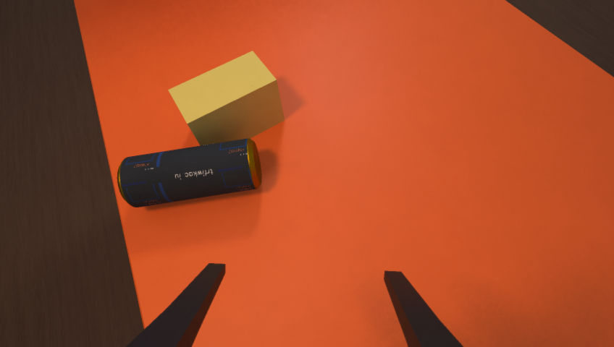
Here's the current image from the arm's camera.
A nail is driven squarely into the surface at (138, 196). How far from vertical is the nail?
67 degrees
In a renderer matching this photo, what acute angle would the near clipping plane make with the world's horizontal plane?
31 degrees
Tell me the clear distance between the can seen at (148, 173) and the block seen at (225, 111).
0.2 inches
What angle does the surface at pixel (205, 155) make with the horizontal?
0 degrees
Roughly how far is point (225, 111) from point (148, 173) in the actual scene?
3.8 inches
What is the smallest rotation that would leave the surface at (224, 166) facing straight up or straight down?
31 degrees
